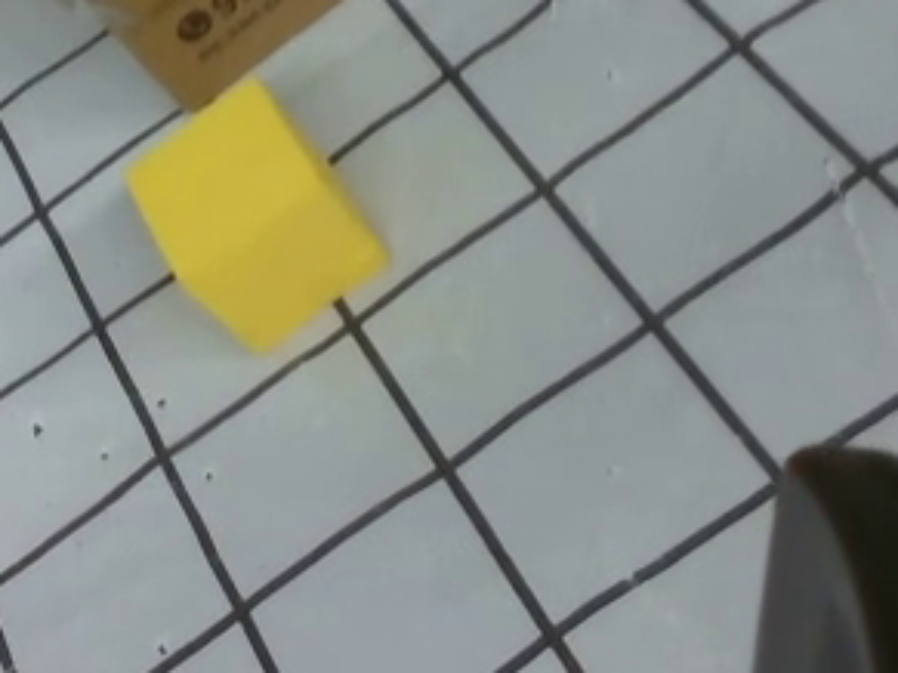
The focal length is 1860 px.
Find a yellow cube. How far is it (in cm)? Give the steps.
Pixel: (248, 211)
Edge pixels: (185, 126), (316, 309)
Apparent size = sqrt((316 - 185)**2 + (309 - 126)**2) = 225 px
Real size ~ 4.7 cm
Depth = focal length * real size / apparent size = 1860 * 4.7 / 225 = 38.9 cm
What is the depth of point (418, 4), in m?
0.43
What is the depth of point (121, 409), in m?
0.41
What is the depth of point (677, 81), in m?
0.38
